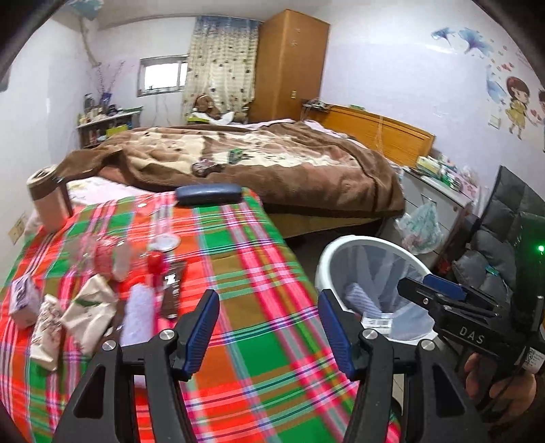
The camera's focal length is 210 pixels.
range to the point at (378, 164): 1.01 meters.
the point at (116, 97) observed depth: 1.56 meters.
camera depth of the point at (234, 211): 0.40 meters.
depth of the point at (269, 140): 1.32 meters.
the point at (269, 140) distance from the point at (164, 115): 1.72 meters.
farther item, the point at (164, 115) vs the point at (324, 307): The point at (164, 115).
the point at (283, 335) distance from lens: 0.21 meters.
